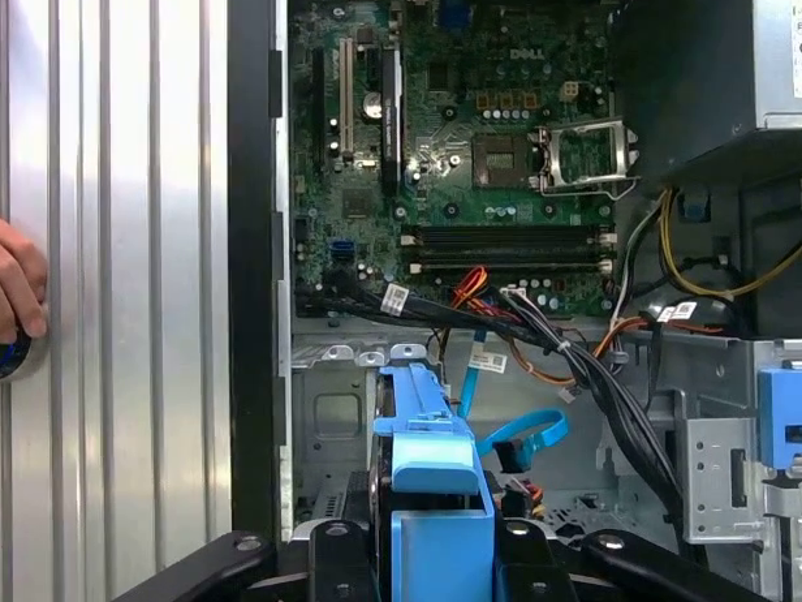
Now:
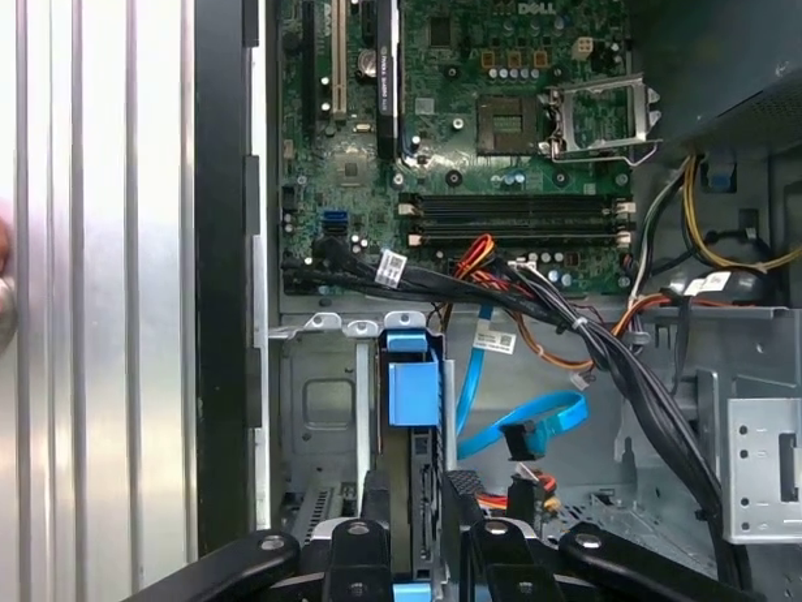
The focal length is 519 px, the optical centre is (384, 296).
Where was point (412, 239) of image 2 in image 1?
[413, 267]
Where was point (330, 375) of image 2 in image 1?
[338, 390]
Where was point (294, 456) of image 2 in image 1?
[306, 464]
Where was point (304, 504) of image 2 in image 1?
[315, 508]
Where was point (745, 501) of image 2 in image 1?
[701, 507]
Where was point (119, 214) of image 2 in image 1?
[143, 242]
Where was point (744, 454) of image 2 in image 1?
[700, 466]
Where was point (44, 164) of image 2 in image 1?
[75, 196]
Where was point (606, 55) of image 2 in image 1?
[590, 97]
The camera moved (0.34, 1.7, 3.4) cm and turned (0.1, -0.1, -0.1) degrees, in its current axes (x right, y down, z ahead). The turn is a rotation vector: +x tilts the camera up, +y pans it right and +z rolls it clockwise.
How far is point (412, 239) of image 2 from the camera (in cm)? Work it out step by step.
Same point in image 1: (413, 267)
Lens distortion: small
With the camera's turn undone = (413, 267) rotated by (-0.1, 0.1, 0.1) degrees = (414, 268)
Disparity in y = 268 − 239 = 29 px
Pixels from centre = 268 − 296 = -28 px
Depth = (focal length × move down − pixels from centre × move ahead) / disparity = (519 × 1.7 − (-28) × 3.4) / 29 = (882.3 − (-95.2)) / 29 = 977.5 / 29 = 33.7 cm
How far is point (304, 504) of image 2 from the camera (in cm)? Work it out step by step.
Same point in image 1: (315, 508)
Lens distortion: small
With the camera's turn undone = (315, 508) rotated by (-0.1, 0.1, 0.1) degrees = (316, 509)
Disparity in x = 316 − 304 = 12 px
Pixels from centre = 316 − 384 = -68 px
Depth = (focal length × move right − pixels from centre × move ahead) / disparity = (519 × 0.34 − (-68) × 3.4) / 12 = (176.46 − (-231.2)) / 12 = 407.66 / 12 = 34.0 cm
